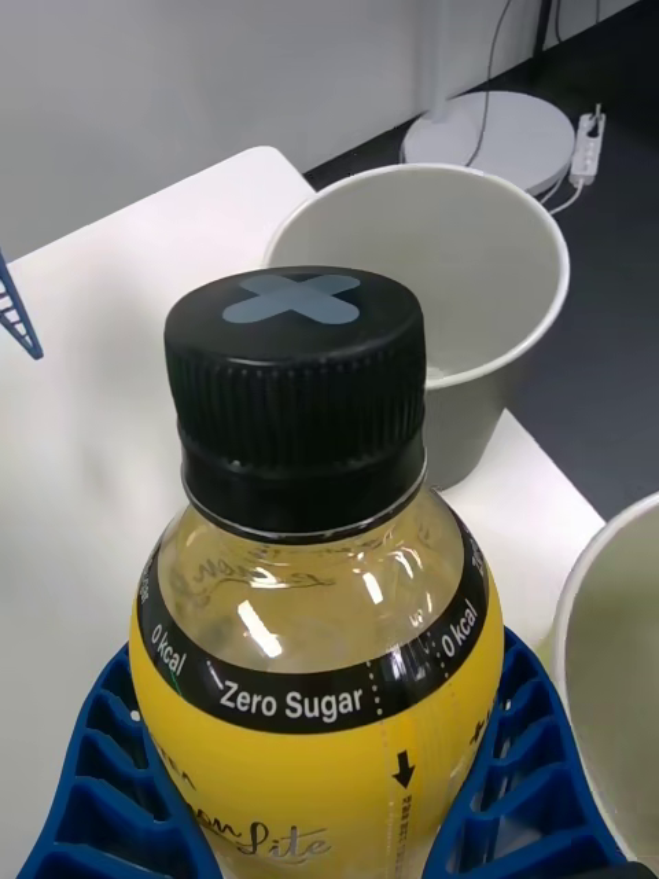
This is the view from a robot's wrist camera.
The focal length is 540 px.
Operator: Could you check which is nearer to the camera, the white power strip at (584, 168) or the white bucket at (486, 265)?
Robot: the white bucket
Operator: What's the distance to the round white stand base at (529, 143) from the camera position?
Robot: 69.5 in
